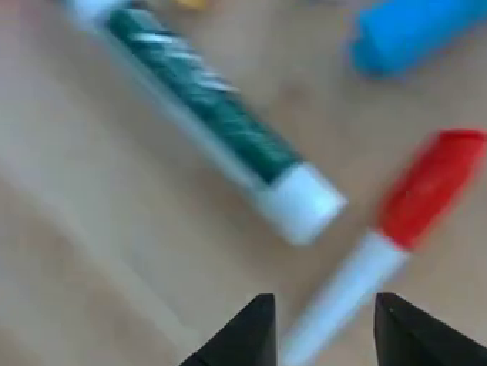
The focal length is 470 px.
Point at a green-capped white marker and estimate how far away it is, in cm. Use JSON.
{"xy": [294, 194], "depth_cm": 12.1}
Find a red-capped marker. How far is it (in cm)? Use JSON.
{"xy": [423, 197], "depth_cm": 12.7}
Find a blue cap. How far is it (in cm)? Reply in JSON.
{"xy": [410, 23], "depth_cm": 11.2}
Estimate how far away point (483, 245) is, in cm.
13.3
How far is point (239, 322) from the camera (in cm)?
9.1
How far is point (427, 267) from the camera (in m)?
0.136
